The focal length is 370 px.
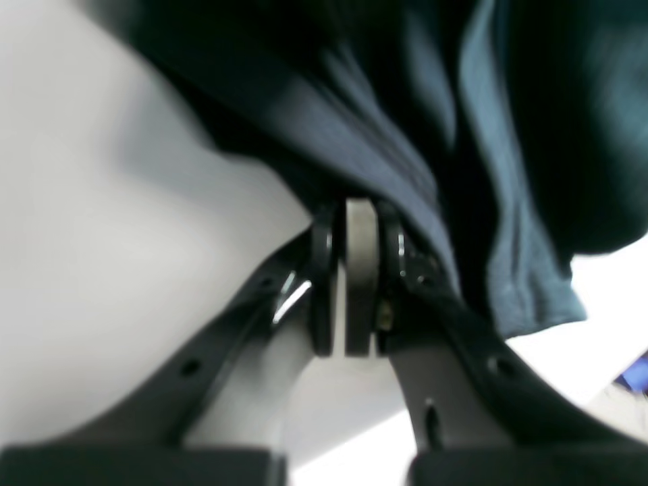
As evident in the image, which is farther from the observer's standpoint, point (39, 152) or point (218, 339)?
point (39, 152)

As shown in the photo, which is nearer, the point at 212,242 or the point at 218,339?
the point at 218,339

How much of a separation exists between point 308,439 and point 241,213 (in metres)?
0.116

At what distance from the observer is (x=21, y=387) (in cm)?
17.7

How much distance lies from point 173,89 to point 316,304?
0.114 meters

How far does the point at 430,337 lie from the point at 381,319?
0.022 m

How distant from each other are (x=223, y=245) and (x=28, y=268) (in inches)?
3.30

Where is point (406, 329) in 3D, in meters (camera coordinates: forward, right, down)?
(0.087, 0.020, 0.021)

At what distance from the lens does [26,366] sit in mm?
175

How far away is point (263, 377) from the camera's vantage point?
0.077 m

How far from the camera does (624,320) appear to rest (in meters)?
0.187

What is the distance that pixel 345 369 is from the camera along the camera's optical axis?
176 millimetres

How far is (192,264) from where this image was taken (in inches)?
6.60

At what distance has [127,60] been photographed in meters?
0.152

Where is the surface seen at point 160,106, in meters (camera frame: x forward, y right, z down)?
(0.155, -0.066, -0.055)

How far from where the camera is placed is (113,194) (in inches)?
6.37

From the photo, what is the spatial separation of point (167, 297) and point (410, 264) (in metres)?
0.124

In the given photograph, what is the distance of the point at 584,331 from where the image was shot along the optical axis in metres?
0.184

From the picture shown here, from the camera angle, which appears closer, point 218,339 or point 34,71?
point 218,339

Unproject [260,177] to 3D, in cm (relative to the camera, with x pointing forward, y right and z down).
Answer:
(16.0, -2.7, -2.8)
